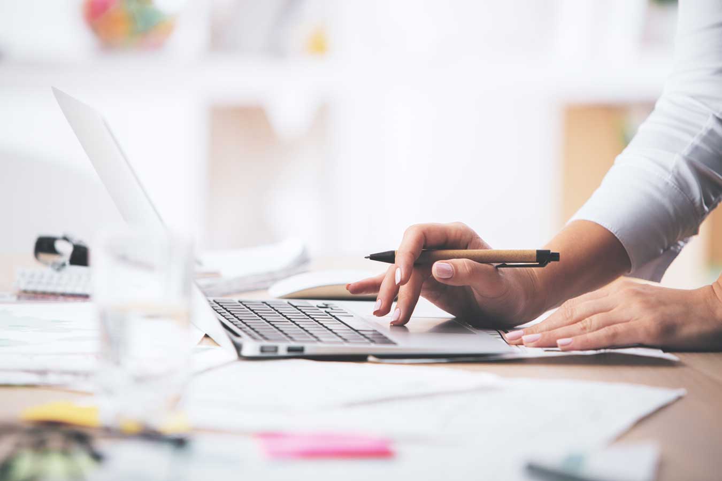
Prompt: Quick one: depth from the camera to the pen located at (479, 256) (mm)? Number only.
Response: 842

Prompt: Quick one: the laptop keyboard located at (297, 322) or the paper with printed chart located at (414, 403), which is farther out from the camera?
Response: laptop keyboard

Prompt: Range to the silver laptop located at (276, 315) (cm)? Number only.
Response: 85.4

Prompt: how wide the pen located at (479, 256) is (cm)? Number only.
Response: 1.0

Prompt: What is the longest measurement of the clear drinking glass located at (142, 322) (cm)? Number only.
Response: 10.8

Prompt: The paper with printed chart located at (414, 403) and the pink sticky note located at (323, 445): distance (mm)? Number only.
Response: 93

